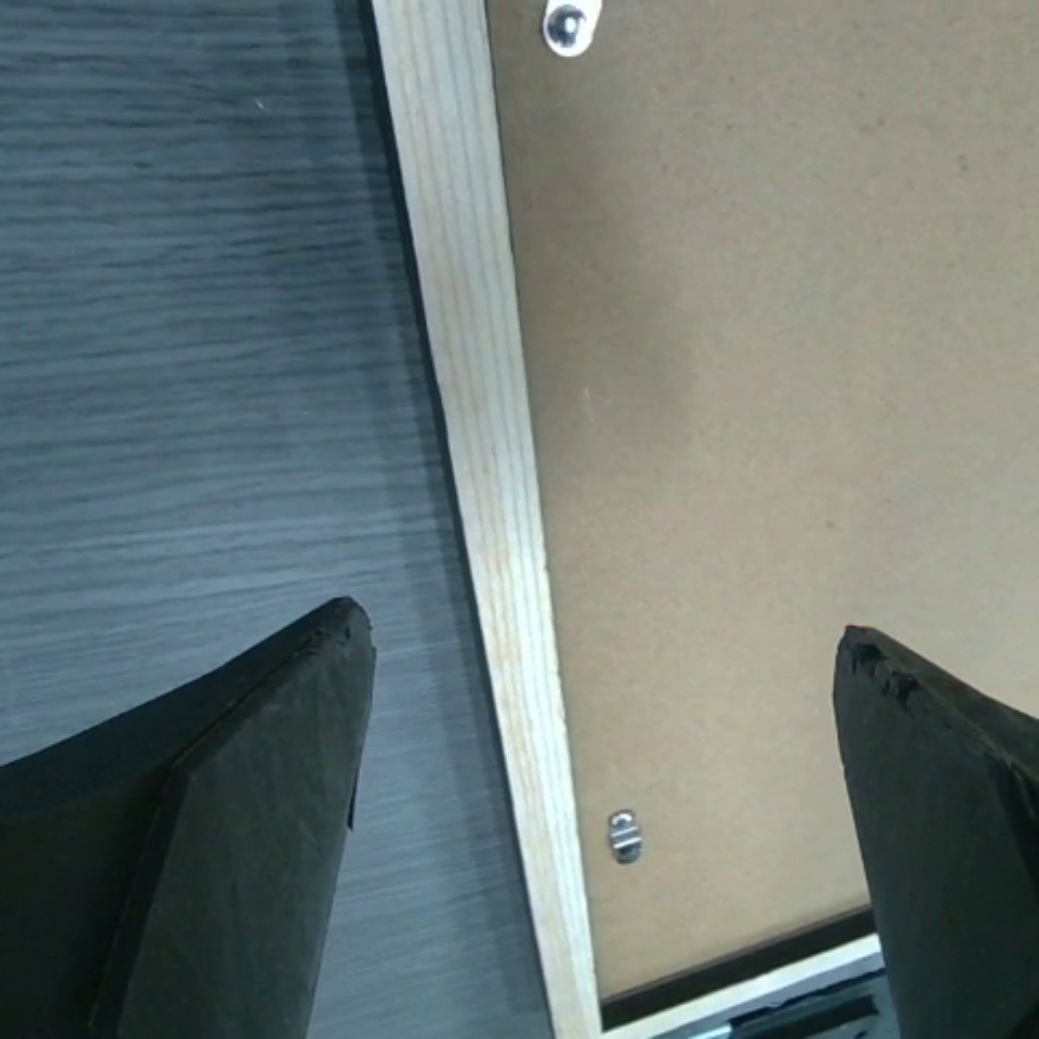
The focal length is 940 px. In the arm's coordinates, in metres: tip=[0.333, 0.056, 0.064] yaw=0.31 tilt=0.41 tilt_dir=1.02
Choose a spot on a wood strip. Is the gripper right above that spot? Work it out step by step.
Wood strip: pixel (470, 351)
Spot straight below the gripper: (550, 517)
Gap right in the image ≈ -0.012 m
Gap up in the image ≈ 0.037 m
Image right, in the arm's axes = (cos(yaw), sin(yaw)) = (cos(0.31), sin(0.31)) = (0.952, 0.305)
Image up, in the arm's axes = (-sin(yaw), cos(yaw)) = (-0.305, 0.952)
Move = gap right × image right + gap up × image up = -0.012 × (0.952, 0.305) + 0.037 × (-0.305, 0.952) = (-0.023, 0.032) m
Goal = tip + move = (0.333, 0.056) + (-0.023, 0.032) = (0.310, 0.088) m
Distance to move = √((-0.023)² + 0.032²) = 0.039 m
Lined up (within 0.02 m)? 0.039 ≥ 0.02, so no
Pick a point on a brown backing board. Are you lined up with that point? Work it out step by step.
Brown backing board: pixel (1031, 308)
Spot straight below the gripper: (550, 517)
Gap right in the image ≈ 0.113 m
Gap up in the image ≈ 0.023 m
Image right, in the arm's axes = (cos(yaw), sin(yaw)) = (cos(0.31), sin(0.31)) = (0.952, 0.305)
Image up, in the arm's axes = (-sin(yaw), cos(yaw)) = (-0.305, 0.952)
Move = gap right × image right + gap up × image up = 0.113 × (0.952, 0.305) + 0.023 × (-0.305, 0.952) = (0.101, 0.056) m
Goal = tip + move = (0.333, 0.056) + (0.101, 0.056) = (0.434, 0.112) m
Distance to move = √(0.101² + 0.056²) = 0.115 m
Lined up (within 0.02 m)? 0.115 ≥ 0.02, so no
